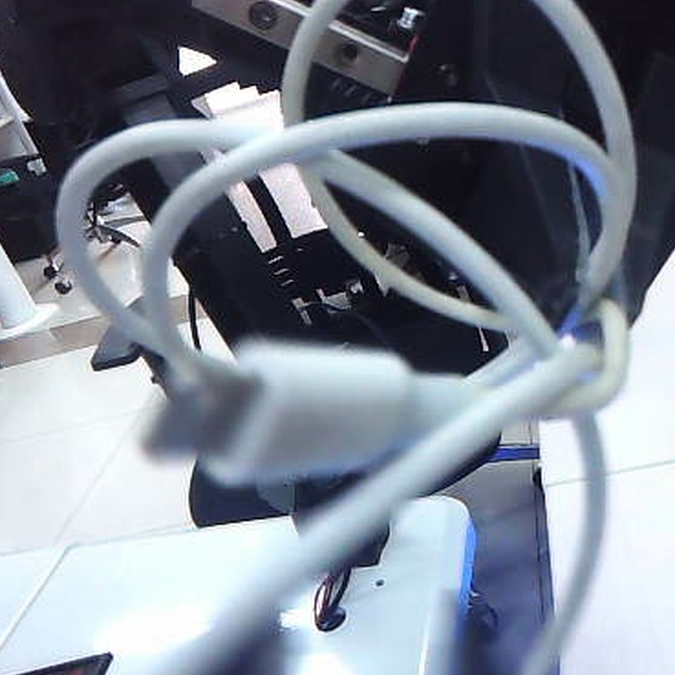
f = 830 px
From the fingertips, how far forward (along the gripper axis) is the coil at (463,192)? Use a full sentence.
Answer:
Counting only the direction the gripper points, the coil at (463,192) is ahead of the jaw tips by 10.5cm.
